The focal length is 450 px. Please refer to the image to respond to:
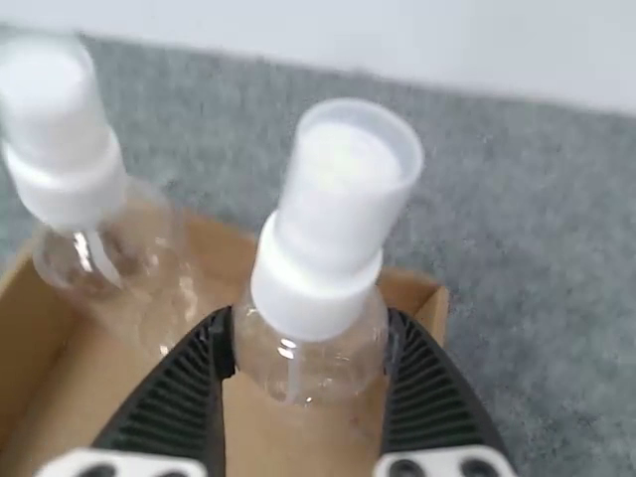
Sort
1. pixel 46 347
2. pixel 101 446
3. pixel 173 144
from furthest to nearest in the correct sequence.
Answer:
pixel 173 144, pixel 46 347, pixel 101 446

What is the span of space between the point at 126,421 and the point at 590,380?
29.6 cm

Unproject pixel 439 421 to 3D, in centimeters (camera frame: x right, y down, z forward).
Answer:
(2.2, 3.5, 8.7)

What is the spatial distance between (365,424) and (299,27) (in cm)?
32.5

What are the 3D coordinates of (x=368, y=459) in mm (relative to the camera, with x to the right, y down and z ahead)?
(23, 123, 251)

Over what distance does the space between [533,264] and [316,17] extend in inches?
10.54

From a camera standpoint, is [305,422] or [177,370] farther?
[305,422]

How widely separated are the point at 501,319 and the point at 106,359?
0.253m

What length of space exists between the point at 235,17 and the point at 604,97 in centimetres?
35.1

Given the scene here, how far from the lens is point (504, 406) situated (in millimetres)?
278

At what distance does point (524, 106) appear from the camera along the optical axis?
0.417m

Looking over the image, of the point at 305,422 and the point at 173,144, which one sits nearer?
the point at 305,422

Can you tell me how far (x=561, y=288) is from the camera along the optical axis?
322 mm

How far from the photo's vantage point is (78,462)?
72mm

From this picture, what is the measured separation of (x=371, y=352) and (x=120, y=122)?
1.114 ft

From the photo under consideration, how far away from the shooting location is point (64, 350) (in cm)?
26.7

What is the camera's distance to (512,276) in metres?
0.324

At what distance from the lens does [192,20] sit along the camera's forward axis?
39.8 cm

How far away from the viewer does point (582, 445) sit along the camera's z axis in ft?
0.880

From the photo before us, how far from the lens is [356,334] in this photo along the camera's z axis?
0.116m

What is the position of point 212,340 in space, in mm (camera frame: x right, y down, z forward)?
(-28, 25, 110)

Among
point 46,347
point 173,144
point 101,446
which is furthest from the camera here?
point 173,144

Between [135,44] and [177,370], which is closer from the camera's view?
[177,370]
